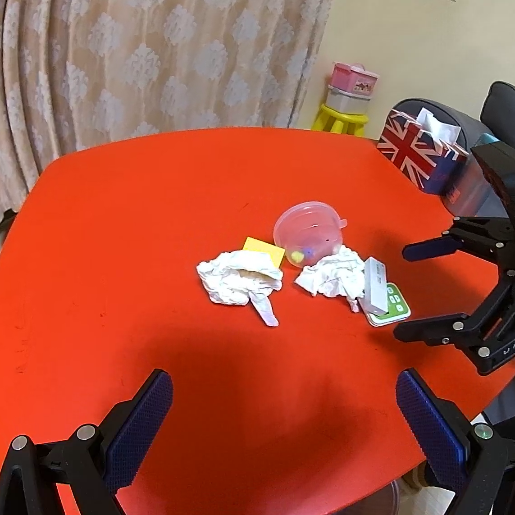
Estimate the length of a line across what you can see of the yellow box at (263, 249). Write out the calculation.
Actual span ≈ 3.2 cm
Opposite edges: (245, 240), (282, 259)
Span in pixels = √((282 − 245)² + (259 − 240)²) = 42 px
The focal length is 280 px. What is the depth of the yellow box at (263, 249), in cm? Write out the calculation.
Depth = focal length × actual span / span in pixels = 280 × 3.2 / 42 = 21.3 cm
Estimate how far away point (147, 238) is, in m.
0.236
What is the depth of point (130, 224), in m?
0.243
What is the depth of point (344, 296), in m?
0.240
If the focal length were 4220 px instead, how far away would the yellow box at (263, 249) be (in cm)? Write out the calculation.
Depth = focal length × actual span / span in pixels = 4220 × 3.2 / 42 = 321.5 cm
